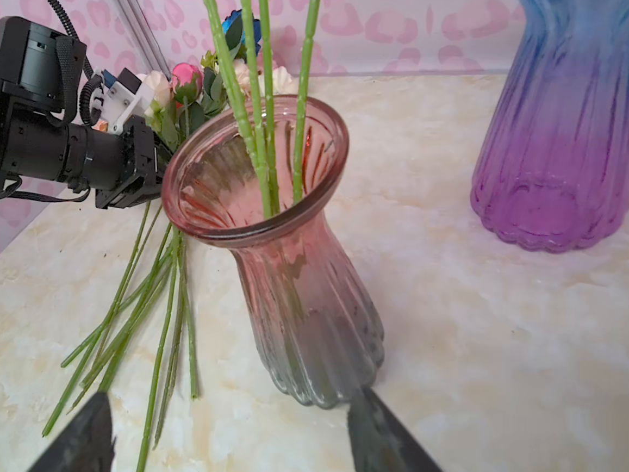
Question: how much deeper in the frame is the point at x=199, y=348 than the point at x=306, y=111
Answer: 0.165 m

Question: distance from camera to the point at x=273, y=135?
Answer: 0.210 m

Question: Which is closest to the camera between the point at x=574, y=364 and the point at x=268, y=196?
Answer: The point at x=268, y=196

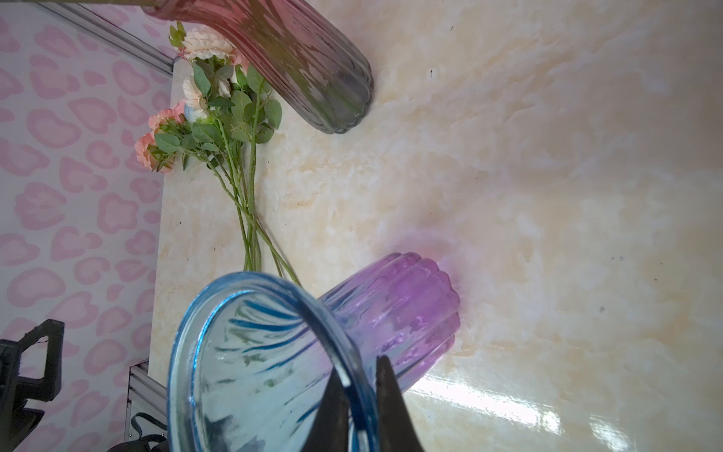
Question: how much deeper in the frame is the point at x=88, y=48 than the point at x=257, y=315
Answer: 0.439 m

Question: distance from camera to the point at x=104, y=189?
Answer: 0.584 m

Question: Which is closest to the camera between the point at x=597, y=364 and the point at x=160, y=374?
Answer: The point at x=597, y=364

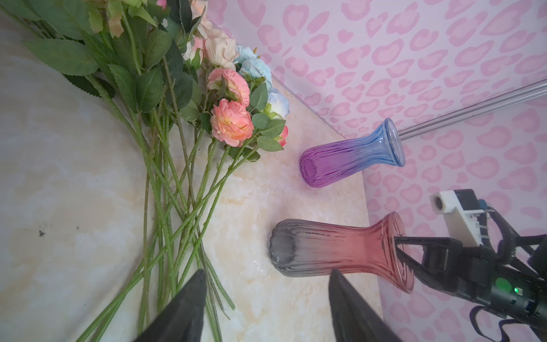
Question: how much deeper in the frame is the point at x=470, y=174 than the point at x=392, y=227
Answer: 0.356 m

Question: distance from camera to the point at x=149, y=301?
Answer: 0.233 m

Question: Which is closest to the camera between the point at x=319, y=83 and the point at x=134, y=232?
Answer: The point at x=134, y=232

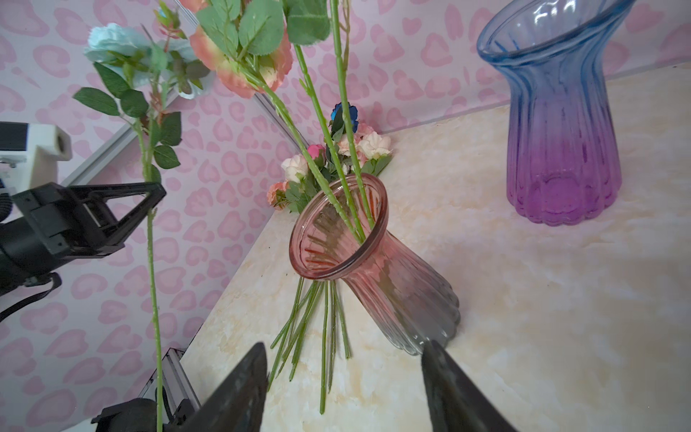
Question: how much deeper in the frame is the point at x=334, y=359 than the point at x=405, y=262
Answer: 0.135 m

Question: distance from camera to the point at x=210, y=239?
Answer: 0.737 m

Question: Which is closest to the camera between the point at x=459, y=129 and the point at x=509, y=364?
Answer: The point at x=509, y=364

